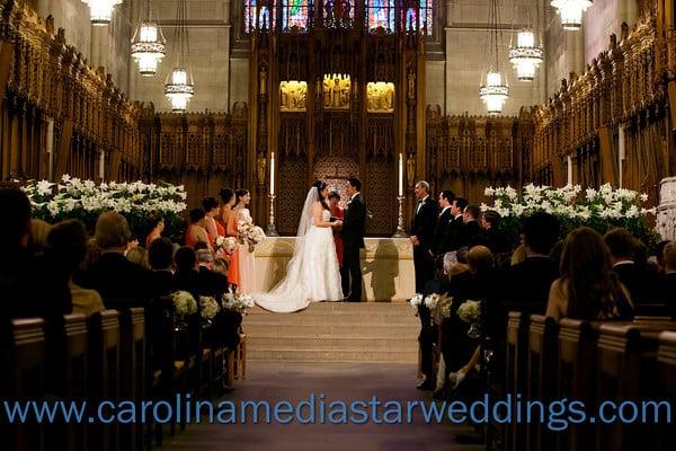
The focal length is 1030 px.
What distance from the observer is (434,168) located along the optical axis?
78.2 ft

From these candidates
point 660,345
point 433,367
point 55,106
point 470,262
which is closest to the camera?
point 660,345

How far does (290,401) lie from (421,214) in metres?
6.31

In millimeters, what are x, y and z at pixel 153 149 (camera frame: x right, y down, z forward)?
(-4294, -1773, 24047)

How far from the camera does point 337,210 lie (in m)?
16.8

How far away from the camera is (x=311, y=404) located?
28.2 feet

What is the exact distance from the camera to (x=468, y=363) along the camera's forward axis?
7816 mm

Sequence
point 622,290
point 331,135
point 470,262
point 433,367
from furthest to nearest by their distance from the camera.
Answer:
point 331,135 > point 433,367 > point 470,262 > point 622,290

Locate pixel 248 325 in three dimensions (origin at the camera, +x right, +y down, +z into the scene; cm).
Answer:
(-120, 134, 1388)

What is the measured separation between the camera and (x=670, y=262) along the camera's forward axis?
787 centimetres

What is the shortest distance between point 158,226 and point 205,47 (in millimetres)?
15644

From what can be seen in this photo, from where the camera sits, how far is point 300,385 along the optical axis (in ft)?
33.3

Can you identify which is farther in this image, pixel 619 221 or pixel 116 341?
pixel 619 221

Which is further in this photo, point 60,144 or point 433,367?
point 60,144

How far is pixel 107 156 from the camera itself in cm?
2142

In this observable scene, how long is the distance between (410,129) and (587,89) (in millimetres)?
4712

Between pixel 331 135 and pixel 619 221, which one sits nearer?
pixel 619 221

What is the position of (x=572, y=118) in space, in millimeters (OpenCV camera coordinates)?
(4800, -2175, 21078)

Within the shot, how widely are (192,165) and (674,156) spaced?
40.2 feet

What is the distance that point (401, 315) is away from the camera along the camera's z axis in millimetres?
14594

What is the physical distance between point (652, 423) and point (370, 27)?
76.9 feet

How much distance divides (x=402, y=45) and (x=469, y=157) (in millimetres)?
3005

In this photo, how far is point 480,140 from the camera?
79.2 feet
